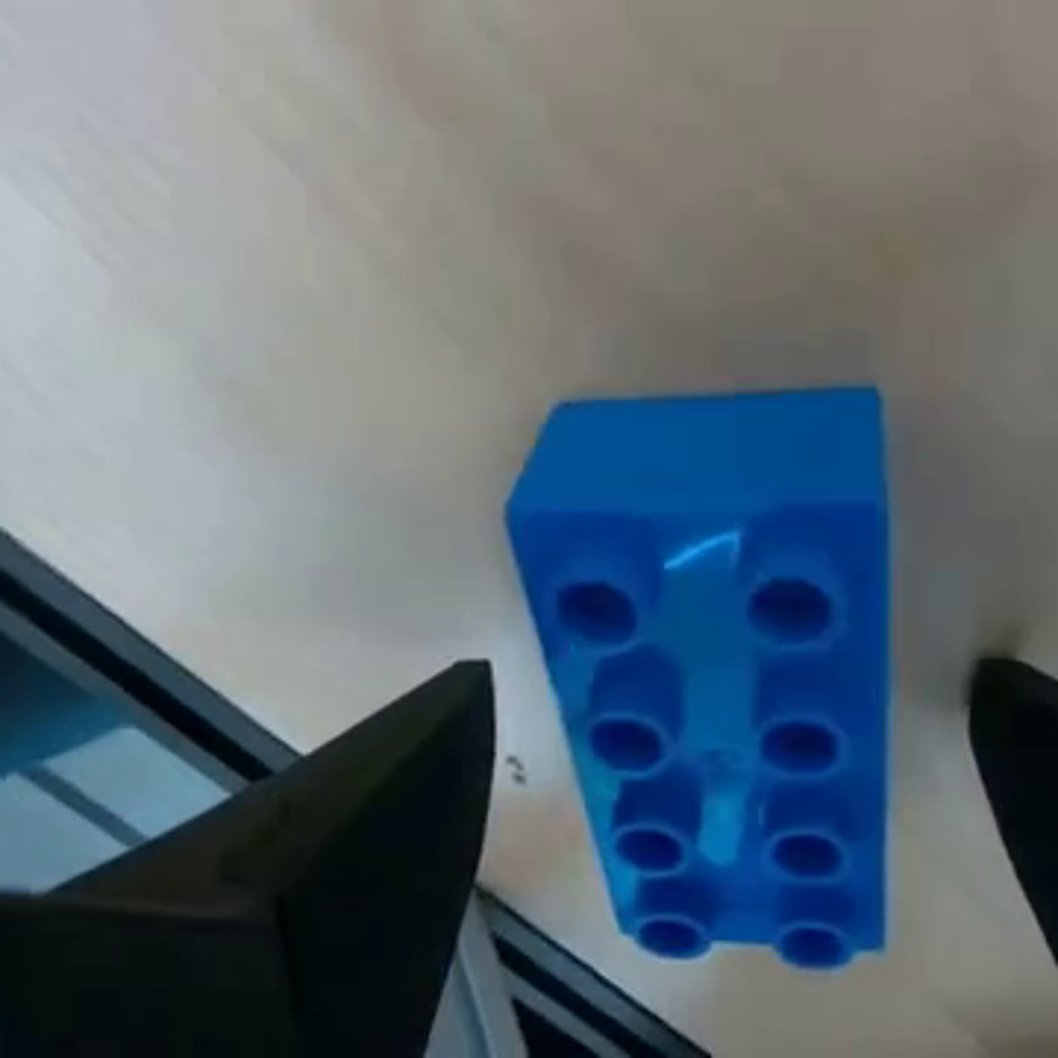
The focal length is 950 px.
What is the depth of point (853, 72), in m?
0.062
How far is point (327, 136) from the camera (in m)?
0.072
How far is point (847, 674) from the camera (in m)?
0.079
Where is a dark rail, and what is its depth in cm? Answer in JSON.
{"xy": [116, 662], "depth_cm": 10.8}
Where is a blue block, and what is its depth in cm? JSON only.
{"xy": [715, 677], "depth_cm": 8.1}
